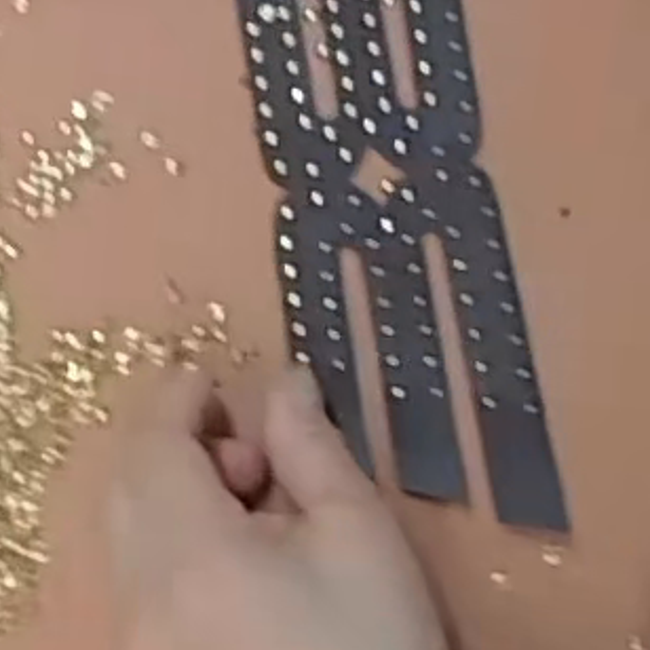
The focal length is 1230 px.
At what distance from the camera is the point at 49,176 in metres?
0.371

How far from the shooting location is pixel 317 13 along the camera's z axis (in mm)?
377

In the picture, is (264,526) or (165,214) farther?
(165,214)

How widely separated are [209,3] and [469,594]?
19.2 cm

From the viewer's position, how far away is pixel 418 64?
37.6 cm

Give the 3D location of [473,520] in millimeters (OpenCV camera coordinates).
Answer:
(43, 55, 366)

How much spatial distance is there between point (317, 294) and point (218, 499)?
0.083 meters

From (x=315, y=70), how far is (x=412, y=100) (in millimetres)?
31

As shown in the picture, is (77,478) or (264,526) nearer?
(264,526)

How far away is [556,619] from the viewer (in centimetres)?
36.1

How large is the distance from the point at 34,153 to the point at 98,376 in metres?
0.071

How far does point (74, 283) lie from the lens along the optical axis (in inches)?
14.54

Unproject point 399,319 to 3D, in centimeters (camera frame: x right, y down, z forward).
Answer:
(2.2, -0.2, 36.6)

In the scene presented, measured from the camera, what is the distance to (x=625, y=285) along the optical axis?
372 mm

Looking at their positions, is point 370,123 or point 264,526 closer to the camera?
point 264,526

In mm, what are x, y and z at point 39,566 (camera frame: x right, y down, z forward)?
(-81, 68, 360)

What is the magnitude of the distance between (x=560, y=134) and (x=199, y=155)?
0.111m

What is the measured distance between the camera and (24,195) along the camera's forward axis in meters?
0.370

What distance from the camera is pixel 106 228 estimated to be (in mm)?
371

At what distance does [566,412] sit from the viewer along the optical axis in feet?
1.186

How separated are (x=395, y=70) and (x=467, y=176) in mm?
40
